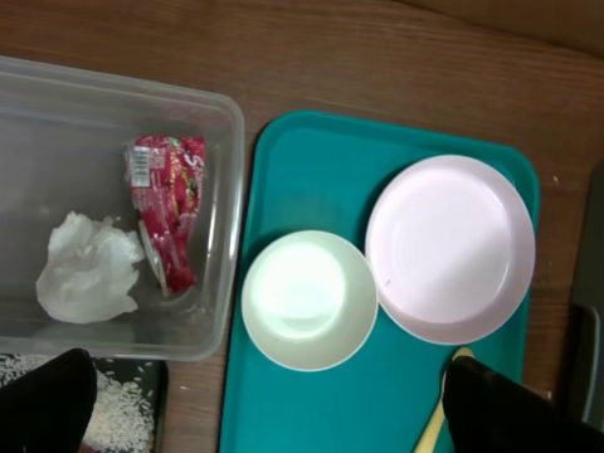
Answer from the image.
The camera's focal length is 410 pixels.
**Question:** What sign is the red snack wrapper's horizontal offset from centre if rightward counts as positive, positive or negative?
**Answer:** negative

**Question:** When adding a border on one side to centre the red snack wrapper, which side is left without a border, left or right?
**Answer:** right

